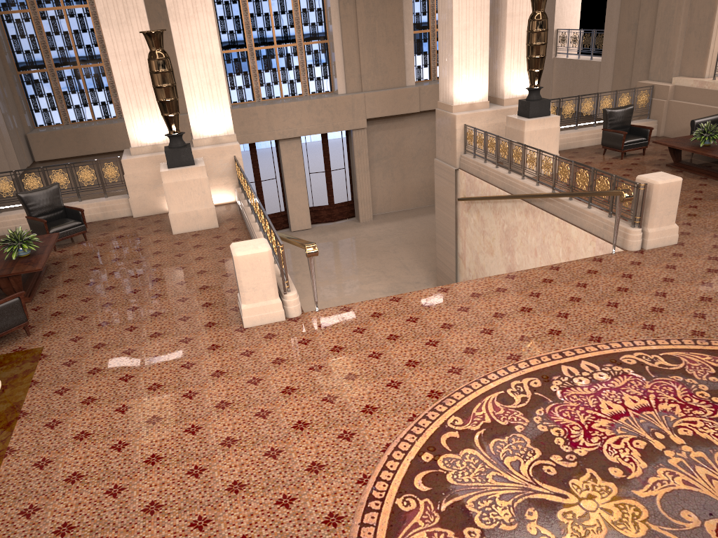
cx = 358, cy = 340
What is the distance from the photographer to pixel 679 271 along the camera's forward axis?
6848 mm

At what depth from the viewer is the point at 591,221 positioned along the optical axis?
26.5 feet

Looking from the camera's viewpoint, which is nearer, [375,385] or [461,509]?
[461,509]

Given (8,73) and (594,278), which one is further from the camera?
(8,73)

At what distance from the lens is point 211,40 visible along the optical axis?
9.91 m

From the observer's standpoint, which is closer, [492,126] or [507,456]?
[507,456]

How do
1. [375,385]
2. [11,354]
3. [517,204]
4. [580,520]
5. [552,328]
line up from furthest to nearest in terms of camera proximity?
[517,204], [11,354], [552,328], [375,385], [580,520]

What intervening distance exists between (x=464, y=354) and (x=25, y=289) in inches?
221

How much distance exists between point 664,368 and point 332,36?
14700 mm

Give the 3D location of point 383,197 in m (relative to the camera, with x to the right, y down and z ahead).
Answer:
(0.78, -4.44, 19.31)

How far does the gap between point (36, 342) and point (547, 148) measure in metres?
8.46

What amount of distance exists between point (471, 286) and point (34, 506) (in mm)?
4735

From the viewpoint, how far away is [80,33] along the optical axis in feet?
51.0

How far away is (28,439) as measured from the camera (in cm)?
502

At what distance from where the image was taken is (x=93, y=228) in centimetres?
1016

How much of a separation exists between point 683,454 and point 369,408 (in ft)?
7.51

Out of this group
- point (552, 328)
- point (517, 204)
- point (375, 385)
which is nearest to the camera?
point (375, 385)

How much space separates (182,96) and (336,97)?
4.08 metres

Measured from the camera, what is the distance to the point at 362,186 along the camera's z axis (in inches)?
723

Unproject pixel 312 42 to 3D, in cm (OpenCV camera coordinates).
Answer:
(-129, -823, 1708)

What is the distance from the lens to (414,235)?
1744 centimetres

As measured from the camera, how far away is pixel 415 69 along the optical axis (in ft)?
59.6

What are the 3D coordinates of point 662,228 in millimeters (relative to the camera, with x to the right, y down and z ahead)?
(3647, -1334, 7411)
